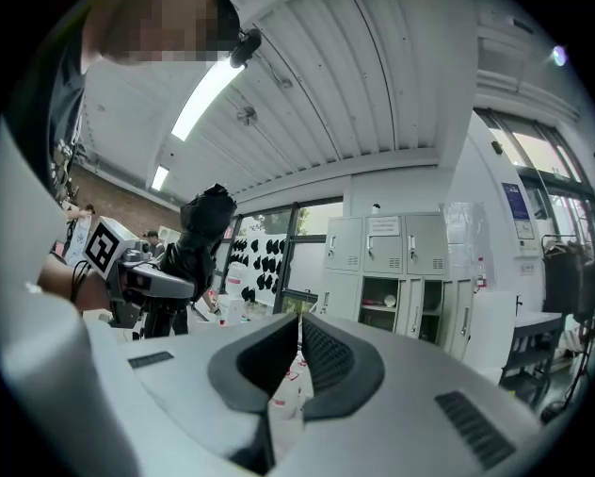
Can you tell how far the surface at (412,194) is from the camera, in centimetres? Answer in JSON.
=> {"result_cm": 129}
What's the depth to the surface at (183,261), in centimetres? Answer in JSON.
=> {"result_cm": 18}
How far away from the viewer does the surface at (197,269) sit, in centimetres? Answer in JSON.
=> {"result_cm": 19}
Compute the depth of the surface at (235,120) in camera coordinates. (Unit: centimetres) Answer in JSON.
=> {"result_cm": 139}
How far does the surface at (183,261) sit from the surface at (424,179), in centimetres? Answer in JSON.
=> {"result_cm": 207}
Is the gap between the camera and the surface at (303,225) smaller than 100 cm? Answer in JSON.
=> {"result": false}
